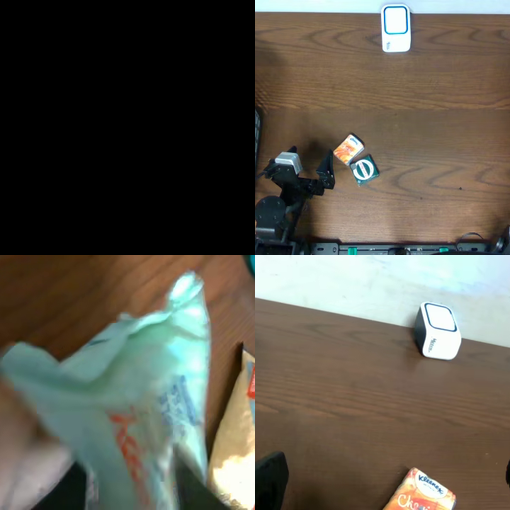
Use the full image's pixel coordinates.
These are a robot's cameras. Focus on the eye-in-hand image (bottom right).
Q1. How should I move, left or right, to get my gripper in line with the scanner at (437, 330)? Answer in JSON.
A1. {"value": "right"}

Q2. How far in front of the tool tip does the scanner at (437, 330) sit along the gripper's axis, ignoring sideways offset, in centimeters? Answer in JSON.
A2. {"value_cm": 41.6}

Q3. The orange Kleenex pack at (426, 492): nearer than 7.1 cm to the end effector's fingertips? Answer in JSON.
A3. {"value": false}

